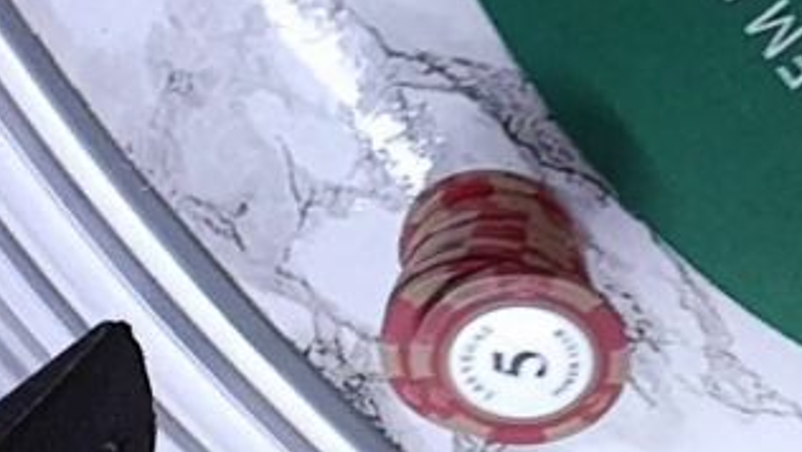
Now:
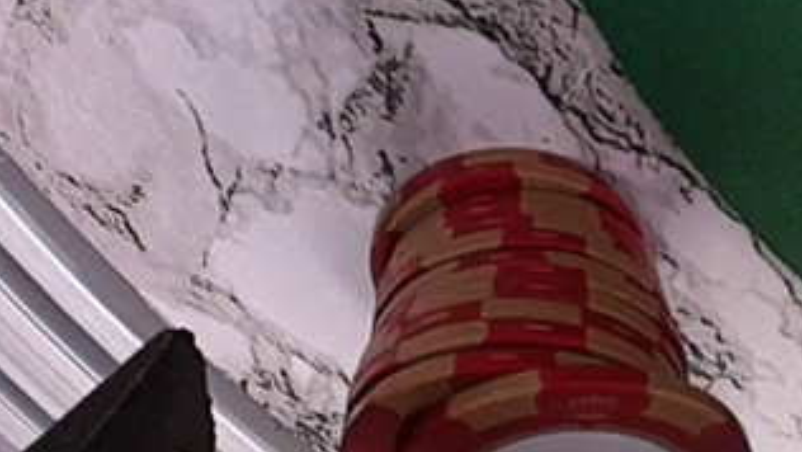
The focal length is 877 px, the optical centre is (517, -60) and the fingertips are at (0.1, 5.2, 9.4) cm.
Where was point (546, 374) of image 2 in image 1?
[496, 272]
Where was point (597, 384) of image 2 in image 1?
[526, 276]
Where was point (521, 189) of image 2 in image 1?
[492, 192]
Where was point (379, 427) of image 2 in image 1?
[403, 315]
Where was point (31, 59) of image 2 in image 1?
[176, 118]
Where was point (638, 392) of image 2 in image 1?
[550, 282]
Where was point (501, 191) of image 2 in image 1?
[480, 193]
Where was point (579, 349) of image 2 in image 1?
[518, 261]
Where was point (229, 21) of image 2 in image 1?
[311, 91]
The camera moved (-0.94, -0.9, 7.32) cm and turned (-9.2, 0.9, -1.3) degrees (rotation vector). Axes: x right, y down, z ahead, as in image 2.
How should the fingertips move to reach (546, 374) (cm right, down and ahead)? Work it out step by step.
In image 1: (496, 272)
Lens distortion: significant, but it mostly cancels in the depth
Corrected for the turn = (496, 272) rotated by (9.2, -0.9, 1.3) degrees = (478, 118)
Shift in y = 118 − 374 = -256 px
Pixels from centre = 118 − (-60) = 178 px
Depth = (focal length × move down − pixels from centre × move ahead) / shift = (877 × (-0.9) − 178 × 7.32) / (-256) = (-789.3 − 1302.96) / (-256) = -2092.26 / (-256) = 8.2 cm
Right of the camera ≈ 0.3 cm
Down from the camera ≈ 4.4 cm
Offset = (right, down, depth) − fingertips = (0.3, 4.4, 8.2) − (0.1, 5.2, 9.4) = (0.2, -0.8, -1.2) cm
Would the fingertips close on that exact spot? maybe
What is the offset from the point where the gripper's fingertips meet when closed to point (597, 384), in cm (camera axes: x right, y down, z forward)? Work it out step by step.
In image 1: (526, 276)
Lens distortion: significant, but it mostly cancels in the depth
Corrected for the turn = (526, 276) rotated by (9.2, -0.9, 1.3) degrees = (506, 123)
Shift in y = 123 − 384 = -261 px
Pixels from centre = 123 − (-60) = 183 px
Depth = (focal length × move down − pixels from centre × move ahead) / shift = (877 × (-0.9) − 183 × 7.32) / (-261) = (-789.3 − 1339.56) / (-261) = -2128.86 / (-261) = 8.2 cm
Right of the camera ≈ 0.8 cm
Down from the camera ≈ 4.5 cm
Offset = (right, down, depth) − fingertips = (0.8, 4.5, 8.2) − (0.1, 5.2, 9.4) = (0.7, -0.7, -1.2) cm
Would the fingertips close on that exact spot? maybe
